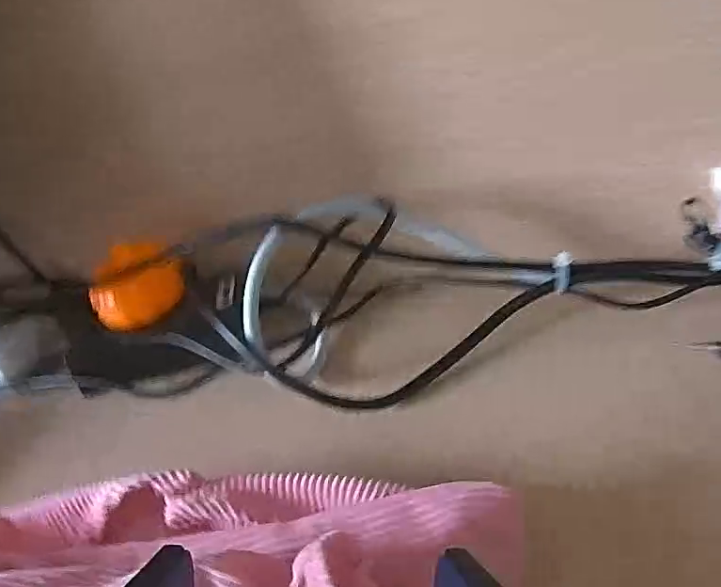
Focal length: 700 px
Query: Quick one: depth of point (331, 382), in centimetres?
Result: 37.1 cm
Query: Let me know the depth of point (561, 13). (Unit: centimetres)
Result: 32.9 cm
Query: What's the spatial distance between point (157, 206) and point (117, 124), in centimetres?
Result: 5.9 cm
Query: Does point (405, 323) sit beyond the 80 cm mark from the camera? True or false?
Result: false
Query: Can you tell if point (117, 124) is more than 30 cm away from the camera? True or false?
Result: true
Query: Need depth of point (157, 206) from the camera. (Unit: centimetres)
Result: 42.4 cm
Query: how far away is point (561, 13) from point (331, 382)
(Unit: centimetres)
Result: 23.0 cm
